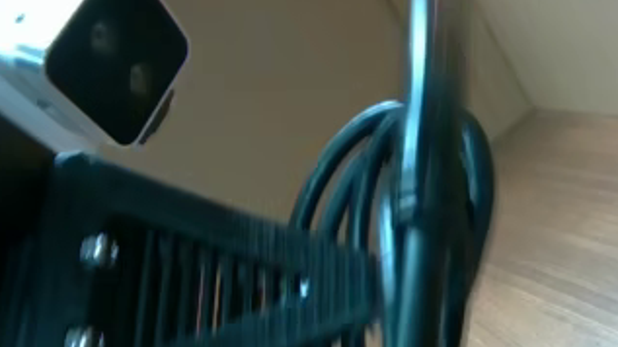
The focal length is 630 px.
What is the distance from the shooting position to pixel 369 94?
894mm

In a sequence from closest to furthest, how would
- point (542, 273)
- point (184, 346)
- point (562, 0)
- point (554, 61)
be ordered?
point (184, 346)
point (542, 273)
point (562, 0)
point (554, 61)

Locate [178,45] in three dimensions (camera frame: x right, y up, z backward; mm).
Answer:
(-39, 39, -210)

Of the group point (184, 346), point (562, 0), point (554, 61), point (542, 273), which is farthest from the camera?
point (554, 61)

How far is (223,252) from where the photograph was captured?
0.147m

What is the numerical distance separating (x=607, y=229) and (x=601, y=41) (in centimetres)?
23.4

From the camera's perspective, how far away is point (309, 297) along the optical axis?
139 mm

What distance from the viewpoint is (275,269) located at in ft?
0.473

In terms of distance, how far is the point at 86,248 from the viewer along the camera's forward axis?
0.481 ft

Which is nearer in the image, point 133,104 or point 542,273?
point 133,104

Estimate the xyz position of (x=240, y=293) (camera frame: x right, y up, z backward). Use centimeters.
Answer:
(-1.5, -2.7, -14.5)

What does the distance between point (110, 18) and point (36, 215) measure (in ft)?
0.204

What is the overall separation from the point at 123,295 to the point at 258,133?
729 millimetres

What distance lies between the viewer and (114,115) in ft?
0.630

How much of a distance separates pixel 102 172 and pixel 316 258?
0.054 m

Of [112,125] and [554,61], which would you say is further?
[554,61]

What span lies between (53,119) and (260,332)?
0.298 ft

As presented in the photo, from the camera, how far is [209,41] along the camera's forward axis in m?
0.847

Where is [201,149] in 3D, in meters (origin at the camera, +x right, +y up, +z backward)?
(-0.135, 0.030, -0.860)

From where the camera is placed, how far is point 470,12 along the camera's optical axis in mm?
903

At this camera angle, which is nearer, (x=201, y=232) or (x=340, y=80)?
(x=201, y=232)

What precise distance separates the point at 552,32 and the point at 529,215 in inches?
9.49

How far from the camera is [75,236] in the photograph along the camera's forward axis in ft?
0.487
